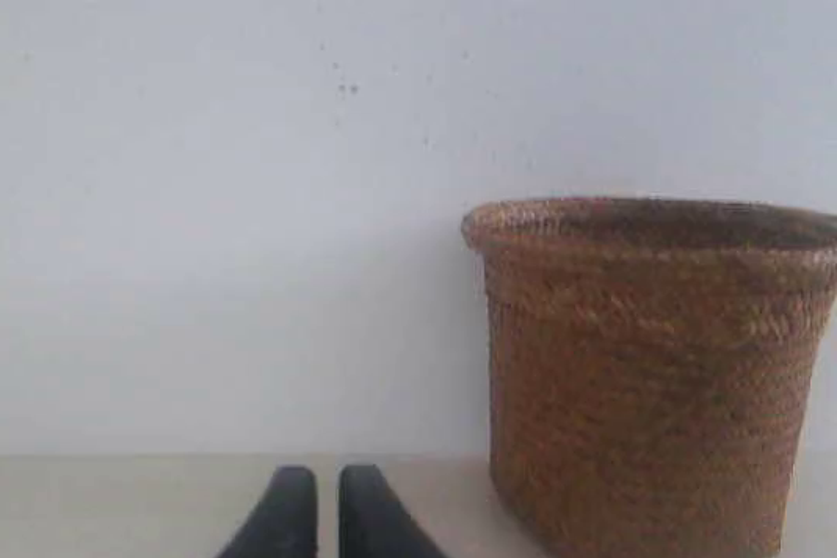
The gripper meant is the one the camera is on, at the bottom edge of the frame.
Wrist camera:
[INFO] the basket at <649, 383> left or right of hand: right
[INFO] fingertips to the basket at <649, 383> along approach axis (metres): 0.328
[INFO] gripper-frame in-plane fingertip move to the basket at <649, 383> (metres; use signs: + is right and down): 0.189, 0.116
